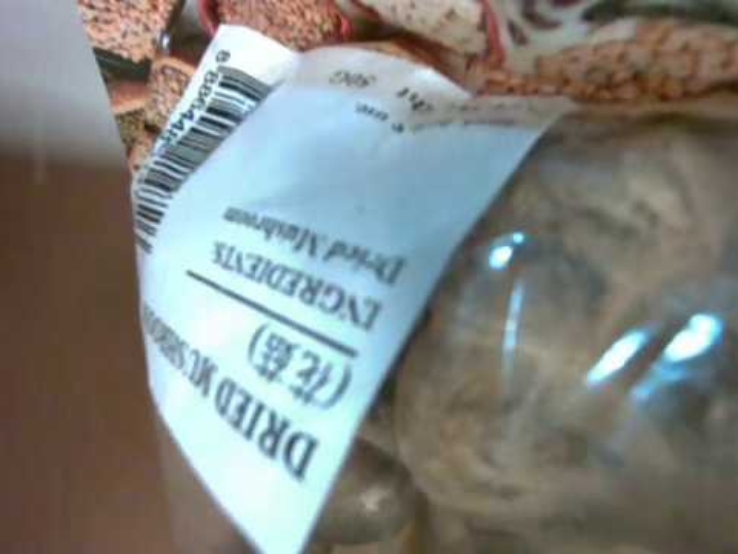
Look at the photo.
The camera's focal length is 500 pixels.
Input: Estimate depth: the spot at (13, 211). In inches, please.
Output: approximately 20.6 in
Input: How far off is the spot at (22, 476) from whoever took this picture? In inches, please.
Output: approximately 15.8 in
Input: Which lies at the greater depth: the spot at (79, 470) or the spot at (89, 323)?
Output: the spot at (89, 323)
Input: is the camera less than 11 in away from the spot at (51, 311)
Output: nope
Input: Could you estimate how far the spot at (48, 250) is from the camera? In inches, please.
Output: approximately 20.0 in
